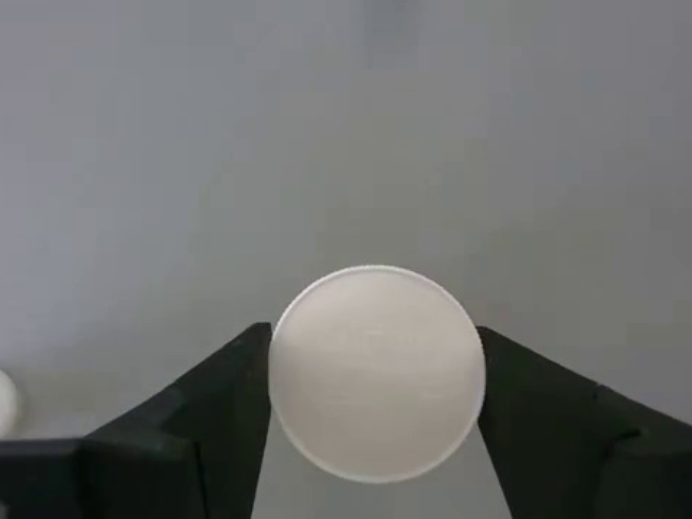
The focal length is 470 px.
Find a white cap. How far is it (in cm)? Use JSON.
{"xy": [378, 371], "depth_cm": 10.0}
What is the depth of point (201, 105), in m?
0.204
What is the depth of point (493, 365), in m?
0.090
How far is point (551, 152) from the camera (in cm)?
20.1
